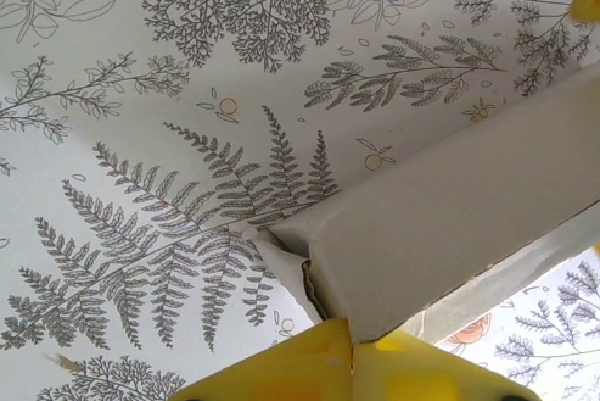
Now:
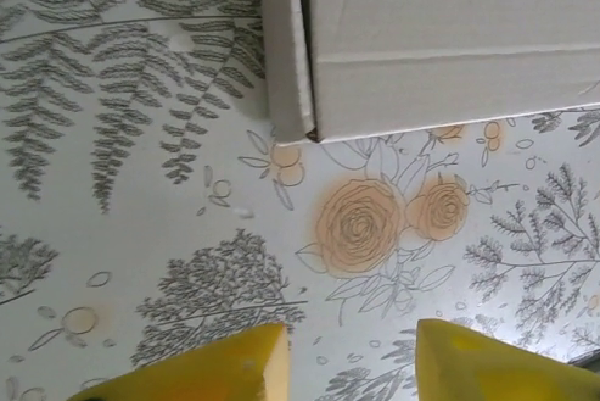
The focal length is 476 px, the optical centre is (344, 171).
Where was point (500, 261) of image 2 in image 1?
[533, 355]
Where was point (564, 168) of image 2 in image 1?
[582, 266]
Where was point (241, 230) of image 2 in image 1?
hidden
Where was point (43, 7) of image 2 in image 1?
[167, 230]
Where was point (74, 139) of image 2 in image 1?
[190, 306]
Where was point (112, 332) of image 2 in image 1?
out of view
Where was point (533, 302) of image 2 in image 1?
[577, 389]
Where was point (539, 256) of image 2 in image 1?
[574, 346]
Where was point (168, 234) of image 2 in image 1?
hidden
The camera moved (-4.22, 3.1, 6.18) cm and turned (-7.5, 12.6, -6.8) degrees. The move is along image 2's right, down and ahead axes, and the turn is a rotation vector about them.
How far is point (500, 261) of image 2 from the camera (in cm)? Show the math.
Match in image 1: (533, 355)
Lens distortion: small
Corrected for the turn = (533, 355) rotated by (7.5, -12.6, 6.8) degrees = (398, 292)
Shift in x = 398 - 500 = -102 px
Pixels from centre = 398 - 344 = 54 px
Depth = (focal length * move right - pixels from centre * move ahead) / shift = (476 * (-4.22) - 54 * 6.18) / (-102) = (-2008.72 - 333.72) / (-102) = -2342.44 / (-102) = 23.0 cm
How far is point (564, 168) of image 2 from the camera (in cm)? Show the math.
Match in image 1: (582, 266)
Lens distortion: small
Corrected for the turn = (582, 266) rotated by (7.5, -12.6, 6.8) degrees = (451, 217)
Shift in x = 451 - 564 = -113 px
Pixels from centre = 451 - 344 = 107 px
Depth = (focal length * move right - pixels from centre * move ahead) / shift = (476 * (-4.22) - 107 * 6.18) / (-113) = (-2008.72 - 661.26) / (-113) = -2669.98 / (-113) = 23.6 cm
